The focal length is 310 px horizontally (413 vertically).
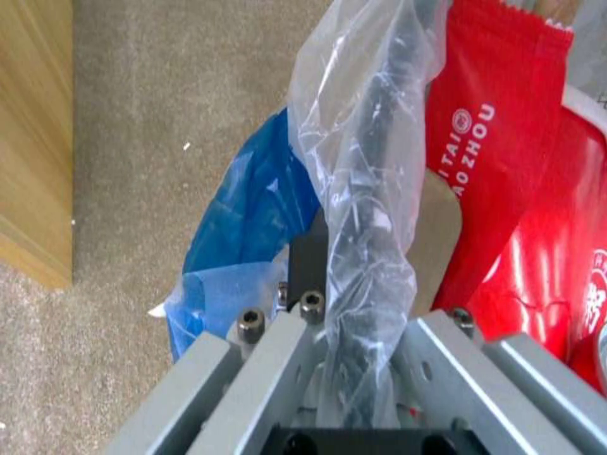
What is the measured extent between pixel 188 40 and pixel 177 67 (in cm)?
4.7

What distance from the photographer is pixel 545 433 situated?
0.198ft

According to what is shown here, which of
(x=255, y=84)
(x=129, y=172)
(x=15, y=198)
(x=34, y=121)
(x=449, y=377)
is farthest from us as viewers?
(x=255, y=84)

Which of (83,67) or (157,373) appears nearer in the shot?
(157,373)

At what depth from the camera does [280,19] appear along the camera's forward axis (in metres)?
0.58

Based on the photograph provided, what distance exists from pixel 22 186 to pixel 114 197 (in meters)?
0.12

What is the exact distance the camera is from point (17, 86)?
0.32 metres

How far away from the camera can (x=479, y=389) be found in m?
0.07

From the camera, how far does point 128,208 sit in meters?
0.43

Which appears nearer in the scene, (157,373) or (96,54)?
(157,373)

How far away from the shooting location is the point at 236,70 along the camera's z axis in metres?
0.53

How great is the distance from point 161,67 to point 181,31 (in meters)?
0.07

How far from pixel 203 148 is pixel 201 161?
0.02 m

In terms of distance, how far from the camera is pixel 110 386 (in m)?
0.36

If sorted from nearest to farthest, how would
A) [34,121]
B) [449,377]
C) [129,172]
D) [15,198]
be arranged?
[449,377] → [15,198] → [34,121] → [129,172]

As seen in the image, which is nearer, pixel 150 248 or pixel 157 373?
pixel 157 373

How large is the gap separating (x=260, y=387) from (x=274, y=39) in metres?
0.57

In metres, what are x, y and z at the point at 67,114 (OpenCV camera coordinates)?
(-0.334, -0.122, 0.434)

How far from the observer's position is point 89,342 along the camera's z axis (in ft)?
1.21

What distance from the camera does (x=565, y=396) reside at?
0.07 metres

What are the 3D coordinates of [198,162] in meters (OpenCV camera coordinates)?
(-0.158, -0.076, 0.467)

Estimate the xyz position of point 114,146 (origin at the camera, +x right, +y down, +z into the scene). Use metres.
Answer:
(-0.275, -0.091, 0.449)

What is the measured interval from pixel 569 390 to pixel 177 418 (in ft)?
0.29
